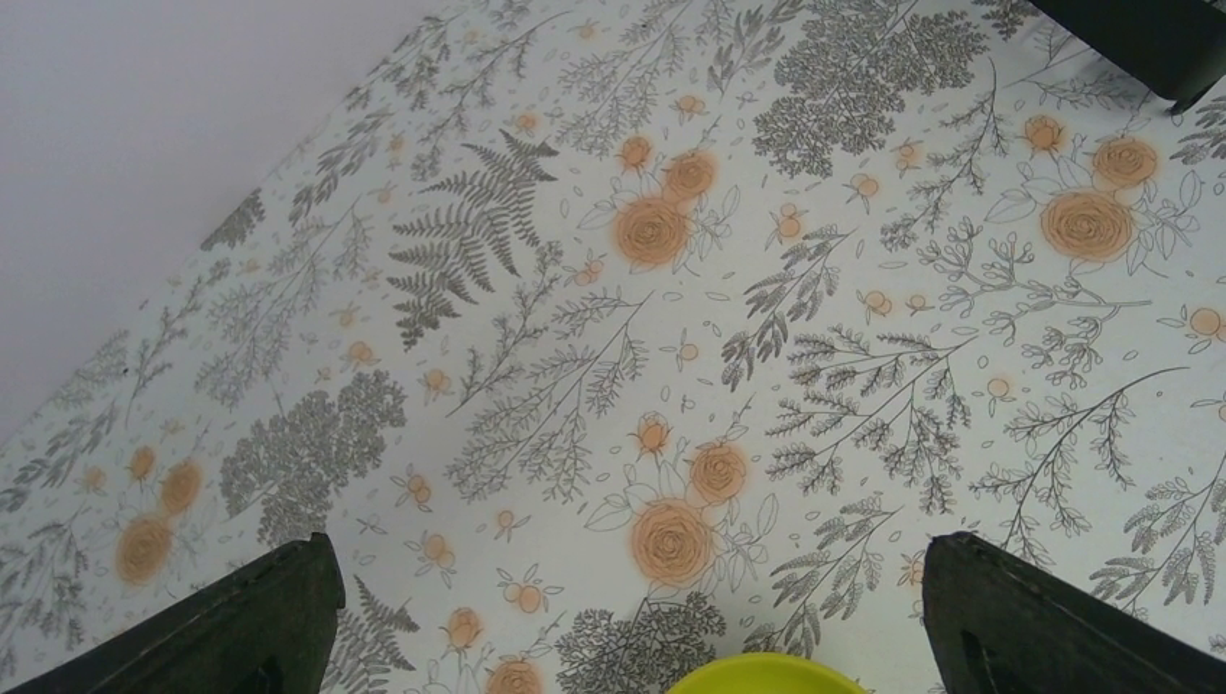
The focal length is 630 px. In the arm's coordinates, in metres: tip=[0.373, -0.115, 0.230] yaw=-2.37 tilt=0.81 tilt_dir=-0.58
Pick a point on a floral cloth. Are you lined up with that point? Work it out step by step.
Floral cloth: at (709, 297)
Going straight down, the gripper lands at: (734, 571)
Offset right in the image: about -0.004 m
Offset up in the image: about 0.141 m
Image right, in the arm's axes = (cos(yaw), sin(yaw)) = (cos(-2.37), sin(-2.37)) = (-0.717, -0.697)
Image up, in the arm's axes = (-sin(yaw), cos(yaw)) = (0.697, -0.717)
Move = offset right * image right + offset up * image up = -0.004 * (-0.717, -0.697) + 0.141 * (0.697, -0.717) = (0.101, -0.098) m
New position = tip + move = (0.373, -0.115) + (0.101, -0.098) = (0.474, -0.213) m
Distance to move = sqrt(0.101^2 + (-0.098)^2) = 0.141 m
Lined up (within 0.02 m)? 0.141 >= 0.02, so no
